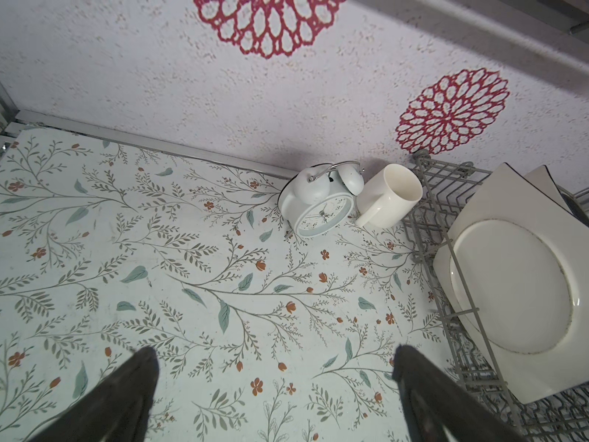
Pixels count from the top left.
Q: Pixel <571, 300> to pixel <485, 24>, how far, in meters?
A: Somewhere around 0.316 meters.
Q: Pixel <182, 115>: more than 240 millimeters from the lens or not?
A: Yes.
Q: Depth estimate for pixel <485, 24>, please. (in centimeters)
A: That's 31.2 centimeters.
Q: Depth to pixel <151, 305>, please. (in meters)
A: Maybe 0.307 meters.
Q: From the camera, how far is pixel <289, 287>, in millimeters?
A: 374 millimeters.
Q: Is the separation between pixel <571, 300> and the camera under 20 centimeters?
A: No.
